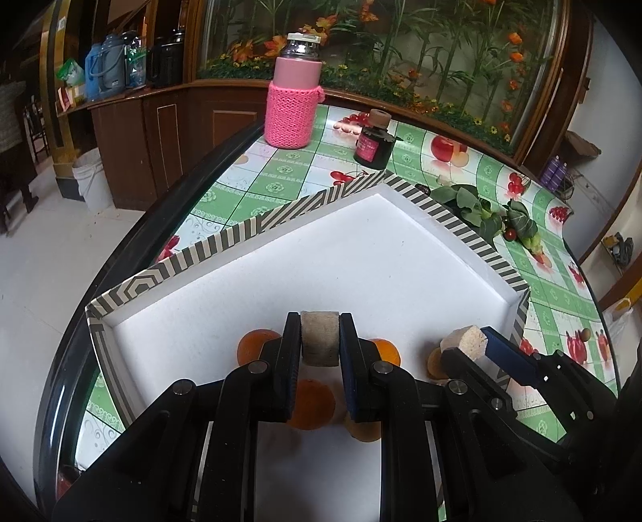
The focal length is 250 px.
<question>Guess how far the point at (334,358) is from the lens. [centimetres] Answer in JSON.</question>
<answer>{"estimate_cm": 11.5}</answer>
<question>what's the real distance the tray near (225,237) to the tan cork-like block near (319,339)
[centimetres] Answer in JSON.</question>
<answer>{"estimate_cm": 10.3}</answer>
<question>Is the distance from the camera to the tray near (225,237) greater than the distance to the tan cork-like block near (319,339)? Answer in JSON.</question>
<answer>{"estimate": true}</answer>
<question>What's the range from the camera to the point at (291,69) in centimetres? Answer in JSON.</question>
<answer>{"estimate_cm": 26.5}</answer>
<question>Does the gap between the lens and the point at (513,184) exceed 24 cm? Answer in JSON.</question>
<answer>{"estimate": true}</answer>
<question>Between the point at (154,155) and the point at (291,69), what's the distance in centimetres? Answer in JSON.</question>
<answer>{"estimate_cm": 111.9}</answer>
